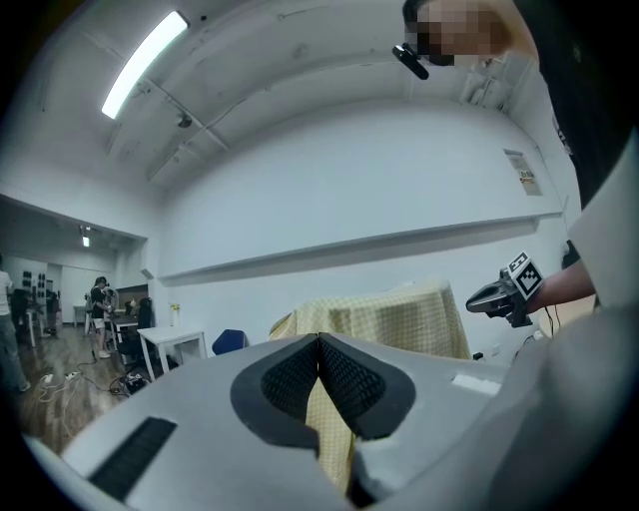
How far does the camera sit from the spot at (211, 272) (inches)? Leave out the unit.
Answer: 60.1
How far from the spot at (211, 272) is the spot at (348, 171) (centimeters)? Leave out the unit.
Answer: 178.0
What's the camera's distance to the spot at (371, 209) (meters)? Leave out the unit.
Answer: 1.024
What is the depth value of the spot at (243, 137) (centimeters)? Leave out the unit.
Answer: 148.9
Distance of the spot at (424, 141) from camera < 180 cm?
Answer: yes
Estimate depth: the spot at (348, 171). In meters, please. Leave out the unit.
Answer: 1.106
